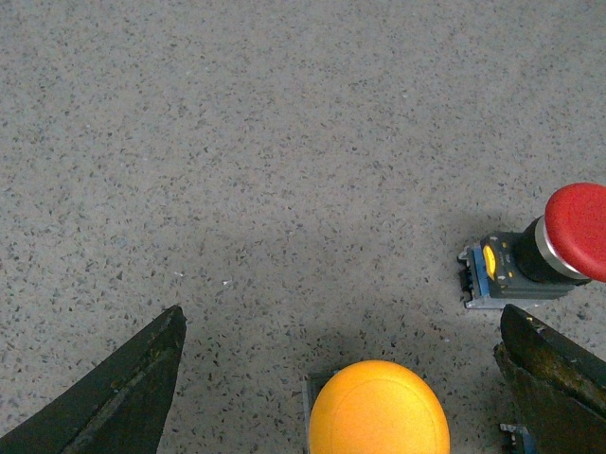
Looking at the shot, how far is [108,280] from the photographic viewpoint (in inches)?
7.12

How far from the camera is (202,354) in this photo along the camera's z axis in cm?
17.1

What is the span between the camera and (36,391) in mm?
159

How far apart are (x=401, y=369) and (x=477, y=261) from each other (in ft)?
0.339

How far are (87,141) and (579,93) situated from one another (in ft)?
1.086

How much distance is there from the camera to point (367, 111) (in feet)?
0.794

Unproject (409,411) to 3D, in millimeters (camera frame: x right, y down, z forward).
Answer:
(27, 45, 95)

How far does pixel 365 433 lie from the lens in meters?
0.091

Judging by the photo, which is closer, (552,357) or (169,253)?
(552,357)

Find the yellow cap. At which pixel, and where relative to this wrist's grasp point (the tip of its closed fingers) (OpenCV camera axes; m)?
(379, 411), offset (0.010, 0.023, -0.008)

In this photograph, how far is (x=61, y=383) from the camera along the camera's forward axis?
161 millimetres

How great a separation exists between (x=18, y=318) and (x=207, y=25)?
21.5cm

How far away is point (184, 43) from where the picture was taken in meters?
0.252

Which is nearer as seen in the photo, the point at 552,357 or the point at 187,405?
the point at 552,357

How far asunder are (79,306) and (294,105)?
0.538 feet

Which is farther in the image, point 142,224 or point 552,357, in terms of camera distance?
point 142,224

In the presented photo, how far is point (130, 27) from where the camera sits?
0.253 metres

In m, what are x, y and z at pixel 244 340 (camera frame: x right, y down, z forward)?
(-0.027, 0.050, 0.176)
